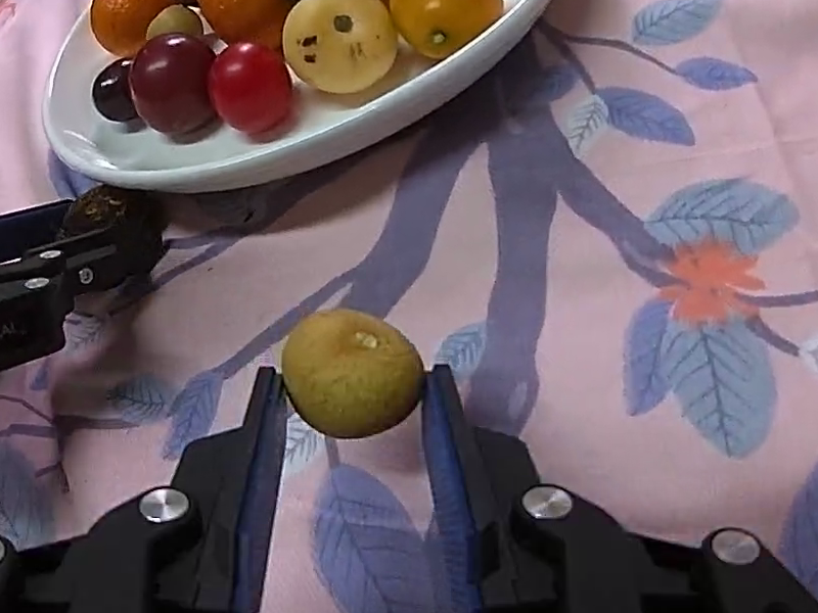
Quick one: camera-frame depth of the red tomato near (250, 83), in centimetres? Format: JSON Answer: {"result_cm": 21.1}
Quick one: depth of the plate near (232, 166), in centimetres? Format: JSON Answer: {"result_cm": 18.0}
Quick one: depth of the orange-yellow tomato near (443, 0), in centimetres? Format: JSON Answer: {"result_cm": 18.6}
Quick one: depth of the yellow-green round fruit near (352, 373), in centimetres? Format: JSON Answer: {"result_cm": 11.0}
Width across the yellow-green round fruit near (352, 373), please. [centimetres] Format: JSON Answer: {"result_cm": 2.7}
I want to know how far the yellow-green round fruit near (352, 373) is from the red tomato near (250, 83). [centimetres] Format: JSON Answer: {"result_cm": 13.1}
